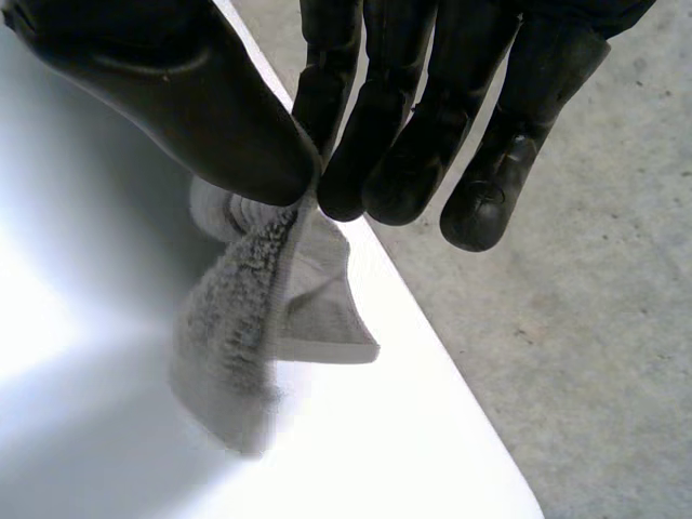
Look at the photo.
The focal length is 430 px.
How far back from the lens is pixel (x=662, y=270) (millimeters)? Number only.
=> 508
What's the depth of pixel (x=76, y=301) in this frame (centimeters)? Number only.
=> 24.7
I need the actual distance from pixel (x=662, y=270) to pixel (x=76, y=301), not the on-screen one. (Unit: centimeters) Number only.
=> 60.0
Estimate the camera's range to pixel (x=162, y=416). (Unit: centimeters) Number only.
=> 24.9
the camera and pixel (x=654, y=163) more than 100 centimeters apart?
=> No
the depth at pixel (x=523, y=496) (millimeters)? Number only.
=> 566
